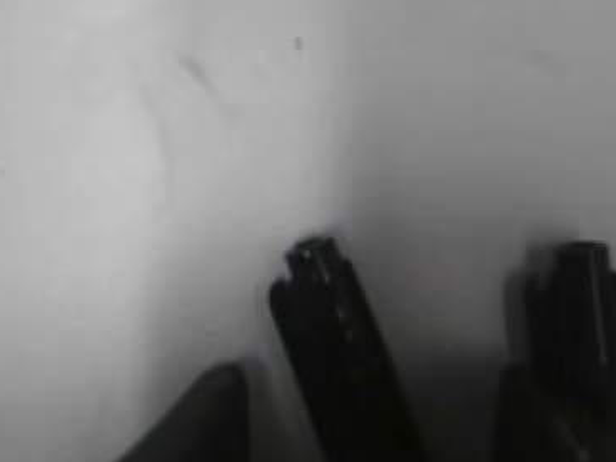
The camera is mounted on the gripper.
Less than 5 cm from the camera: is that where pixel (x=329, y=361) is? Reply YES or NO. NO
